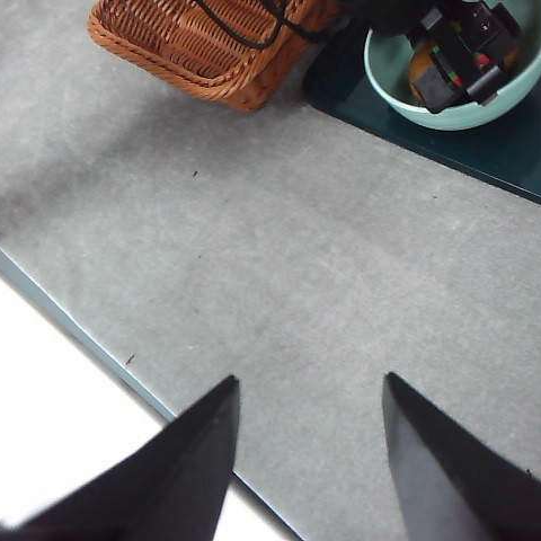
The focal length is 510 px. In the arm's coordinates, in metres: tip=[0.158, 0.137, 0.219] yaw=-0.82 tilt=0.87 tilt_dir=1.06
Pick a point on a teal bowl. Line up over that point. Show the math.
Teal bowl: pixel (388, 55)
Going straight down, the gripper lands at: (422, 462)
Error right in the image ≈ 0.006 m, ignoring height (the point only appears left of the landing spot because of the viewpoint)
Error up in the image ≈ 0.263 m
Image right, in the arm's axes = (cos(yaw), sin(yaw)) = (cos(-0.82), sin(-0.82)) = (0.682, -0.731)
Image up, in the arm's axes = (-sin(yaw), cos(yaw)) = (0.731, 0.682)
Move = error right × image right + error up × image up = 0.006 × (0.682, -0.731) + 0.263 × (0.731, 0.682) = (0.196, 0.175) m
Goal = tip + move = (0.158, 0.137) + (0.196, 0.175) = (0.354, 0.312) m
Distance to move = √(0.196² + 0.175²) = 0.263 m
Lined up before the move (within 0.02 m)? 0.263 ≥ 0.02, so no
